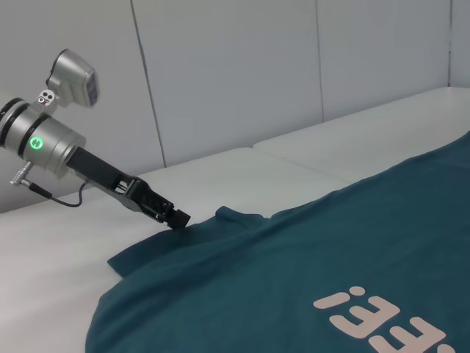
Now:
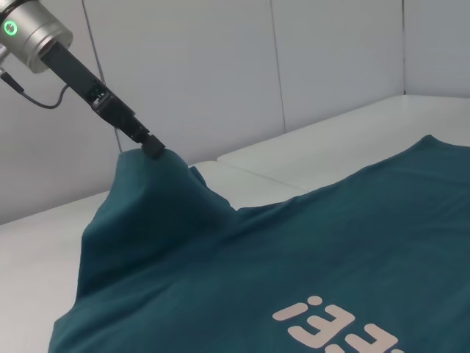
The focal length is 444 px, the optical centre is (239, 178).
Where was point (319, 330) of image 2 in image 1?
[362, 321]
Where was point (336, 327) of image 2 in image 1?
[380, 319]
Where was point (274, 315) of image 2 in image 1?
[315, 303]
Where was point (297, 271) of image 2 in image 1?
[338, 261]
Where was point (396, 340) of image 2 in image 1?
[444, 335]
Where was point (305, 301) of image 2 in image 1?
[347, 290]
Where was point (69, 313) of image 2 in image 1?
[111, 290]
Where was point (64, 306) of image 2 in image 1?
[105, 283]
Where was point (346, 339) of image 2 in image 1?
[390, 331]
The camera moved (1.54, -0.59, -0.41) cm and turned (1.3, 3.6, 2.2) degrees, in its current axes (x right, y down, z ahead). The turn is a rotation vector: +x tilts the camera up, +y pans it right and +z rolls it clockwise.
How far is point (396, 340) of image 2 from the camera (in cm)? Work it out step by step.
Same point in image 1: (444, 335)
Lens distortion: small
With the camera's turn undone = (444, 335) rotated by (-1.3, -3.6, -2.2) degrees = (418, 335)
Shift in x = 418 - 396 = 22 px
Pixels from centre = 418 - 239 = 179 px
Depth = (focal length * move right - pixels from centre * move ahead) / shift = (444 * 1.54 - 179 * (-0.41)) / 22 = (683.76 - (-73.39)) / 22 = 757.15 / 22 = 34.4 cm
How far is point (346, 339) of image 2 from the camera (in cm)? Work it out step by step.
Same point in image 1: (390, 331)
Lens distortion: small
With the camera's turn undone = (390, 331) rotated by (-1.3, -3.6, -2.2) degrees = (366, 334)
Shift in x = 366 - 346 = 20 px
Pixels from centre = 366 - 239 = 127 px
Depth = (focal length * move right - pixels from centre * move ahead) / shift = (444 * 1.54 - 127 * (-0.41)) / 20 = (683.76 - (-52.07)) / 20 = 735.83 / 20 = 36.8 cm
